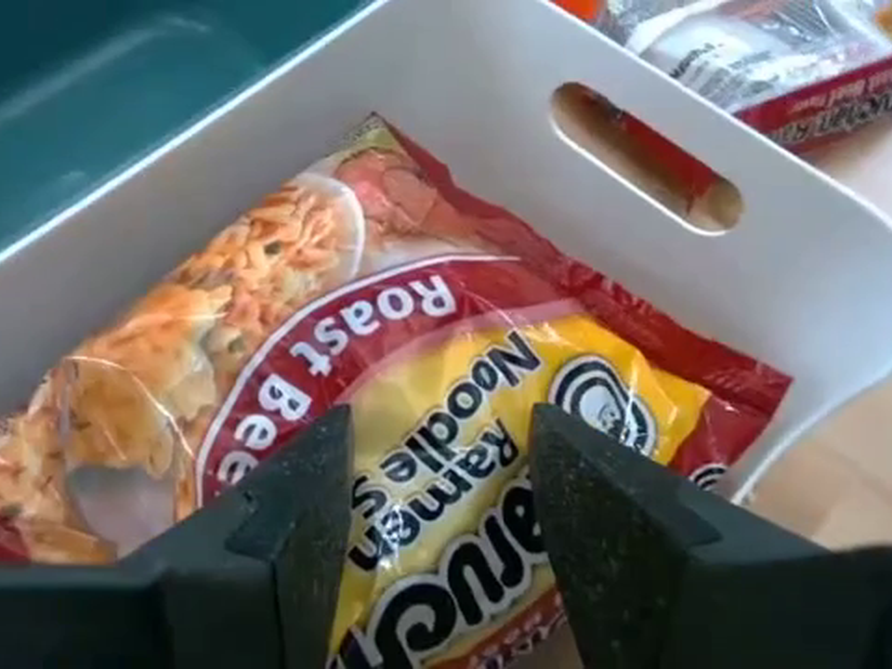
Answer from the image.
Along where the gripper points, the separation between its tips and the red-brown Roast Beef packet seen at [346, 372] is 11 millimetres.
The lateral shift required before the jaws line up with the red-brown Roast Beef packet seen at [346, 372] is 18 millimetres to the left.
